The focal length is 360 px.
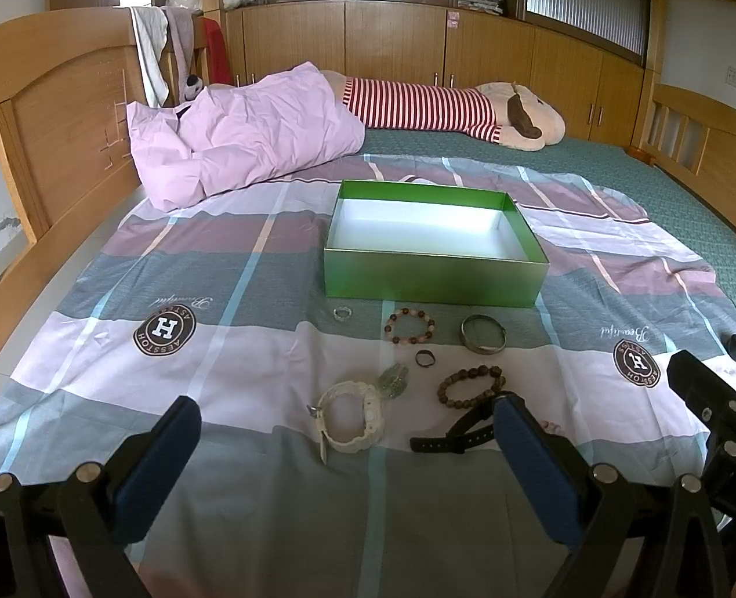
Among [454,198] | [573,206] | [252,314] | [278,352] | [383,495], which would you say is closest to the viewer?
[383,495]

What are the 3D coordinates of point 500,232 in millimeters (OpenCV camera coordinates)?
(219, -109, 552)

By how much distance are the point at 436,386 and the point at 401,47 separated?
4.150 feet

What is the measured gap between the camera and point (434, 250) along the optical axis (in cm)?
52.4

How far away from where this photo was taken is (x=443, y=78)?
1.169m

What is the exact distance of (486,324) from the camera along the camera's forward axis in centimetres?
41.2

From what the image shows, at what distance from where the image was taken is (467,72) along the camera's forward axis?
1.149m

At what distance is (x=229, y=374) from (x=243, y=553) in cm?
18.2

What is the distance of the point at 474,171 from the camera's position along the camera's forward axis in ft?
2.591

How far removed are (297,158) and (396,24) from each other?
2.689 feet

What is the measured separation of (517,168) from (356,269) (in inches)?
24.71

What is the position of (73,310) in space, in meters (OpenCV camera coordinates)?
(-0.424, 0.017, 0.387)

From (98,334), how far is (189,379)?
16.5cm

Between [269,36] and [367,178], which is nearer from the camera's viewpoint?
[367,178]

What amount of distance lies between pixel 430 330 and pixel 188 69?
0.951 metres

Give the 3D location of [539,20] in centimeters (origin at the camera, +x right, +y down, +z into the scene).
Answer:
(73.6, -114.3, 100.4)

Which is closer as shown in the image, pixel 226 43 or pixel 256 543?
pixel 256 543

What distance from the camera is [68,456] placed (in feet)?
0.772

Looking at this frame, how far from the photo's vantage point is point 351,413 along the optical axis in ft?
1.035

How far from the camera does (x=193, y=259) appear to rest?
1.601 feet

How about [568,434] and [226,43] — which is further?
[226,43]

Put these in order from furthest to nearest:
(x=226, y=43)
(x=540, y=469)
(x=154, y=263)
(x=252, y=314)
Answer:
(x=226, y=43), (x=154, y=263), (x=252, y=314), (x=540, y=469)

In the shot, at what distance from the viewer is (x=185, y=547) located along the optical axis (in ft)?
0.660
